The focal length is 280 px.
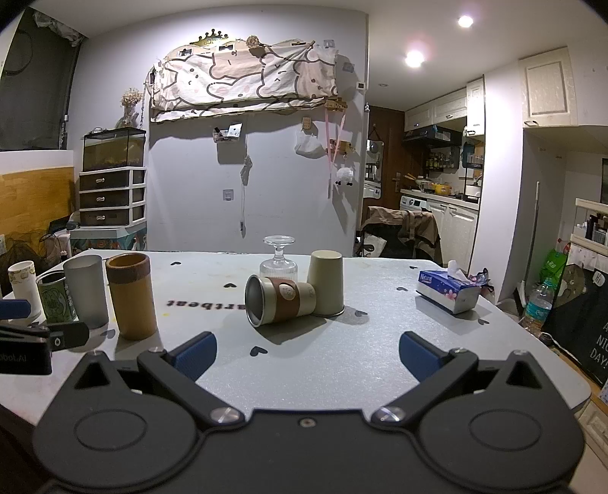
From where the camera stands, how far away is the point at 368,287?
625 millimetres

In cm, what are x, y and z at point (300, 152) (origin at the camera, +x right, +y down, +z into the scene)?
(-4.7, -53.3, 128.6)

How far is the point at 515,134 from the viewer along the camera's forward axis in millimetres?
1302

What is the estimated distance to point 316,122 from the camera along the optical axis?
124.1 centimetres

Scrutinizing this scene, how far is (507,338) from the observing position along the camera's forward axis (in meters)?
0.408

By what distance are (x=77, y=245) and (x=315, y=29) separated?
62.90 inches

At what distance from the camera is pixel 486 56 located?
1.211 metres

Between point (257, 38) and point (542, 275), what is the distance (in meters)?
2.196

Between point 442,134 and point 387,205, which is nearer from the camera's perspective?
point 442,134

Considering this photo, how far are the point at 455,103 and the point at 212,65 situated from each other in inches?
81.38

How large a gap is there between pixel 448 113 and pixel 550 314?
196.8 centimetres

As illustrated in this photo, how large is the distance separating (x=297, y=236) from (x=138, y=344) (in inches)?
43.42

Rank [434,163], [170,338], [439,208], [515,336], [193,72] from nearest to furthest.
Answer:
[170,338], [515,336], [193,72], [439,208], [434,163]

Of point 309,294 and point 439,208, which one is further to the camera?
point 439,208

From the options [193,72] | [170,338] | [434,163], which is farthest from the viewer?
[434,163]

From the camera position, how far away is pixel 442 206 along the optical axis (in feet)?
7.652

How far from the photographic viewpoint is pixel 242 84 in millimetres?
1125

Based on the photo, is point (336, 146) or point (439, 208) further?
point (439, 208)

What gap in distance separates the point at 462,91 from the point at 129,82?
248.2 centimetres

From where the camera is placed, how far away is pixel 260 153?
1.275 metres

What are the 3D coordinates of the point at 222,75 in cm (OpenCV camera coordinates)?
(-42.6, -91.7, 110.6)

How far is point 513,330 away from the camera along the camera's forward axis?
436 mm

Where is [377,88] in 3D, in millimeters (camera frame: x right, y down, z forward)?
(669, -1761, 2388)
